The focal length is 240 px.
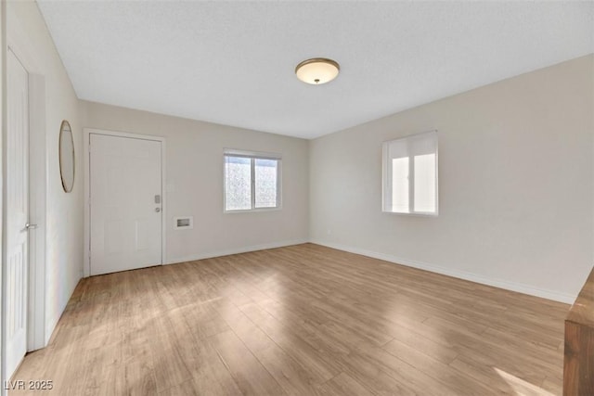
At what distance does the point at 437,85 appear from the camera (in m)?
3.00

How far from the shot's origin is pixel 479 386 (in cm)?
144

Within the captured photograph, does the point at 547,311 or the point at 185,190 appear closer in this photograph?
the point at 547,311

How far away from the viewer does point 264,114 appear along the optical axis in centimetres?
400

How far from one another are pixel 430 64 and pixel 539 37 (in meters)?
0.84

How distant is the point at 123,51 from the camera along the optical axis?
2252 millimetres

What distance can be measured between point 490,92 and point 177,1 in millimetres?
3531

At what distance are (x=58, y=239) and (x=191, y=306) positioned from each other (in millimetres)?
1381

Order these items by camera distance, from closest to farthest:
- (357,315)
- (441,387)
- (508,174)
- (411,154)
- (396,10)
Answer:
(441,387) < (396,10) < (357,315) < (508,174) < (411,154)

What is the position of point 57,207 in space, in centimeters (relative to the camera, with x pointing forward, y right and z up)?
(217, -220, -9)

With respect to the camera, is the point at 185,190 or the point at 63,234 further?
the point at 185,190

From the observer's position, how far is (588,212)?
2361mm

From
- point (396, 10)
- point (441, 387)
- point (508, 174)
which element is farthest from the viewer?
point (508, 174)

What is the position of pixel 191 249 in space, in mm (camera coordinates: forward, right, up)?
(4246, -1891, -933)

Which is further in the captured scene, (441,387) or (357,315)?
(357,315)

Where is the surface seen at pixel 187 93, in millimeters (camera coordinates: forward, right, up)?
(3156, -1467, 1399)

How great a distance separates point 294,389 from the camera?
1416 mm

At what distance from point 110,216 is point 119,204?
204 mm

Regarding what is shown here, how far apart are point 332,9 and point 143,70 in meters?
2.13

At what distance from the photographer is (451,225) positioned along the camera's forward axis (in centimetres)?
336

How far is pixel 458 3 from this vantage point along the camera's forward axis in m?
1.71

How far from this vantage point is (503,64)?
2.52 meters

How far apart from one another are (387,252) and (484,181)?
183cm
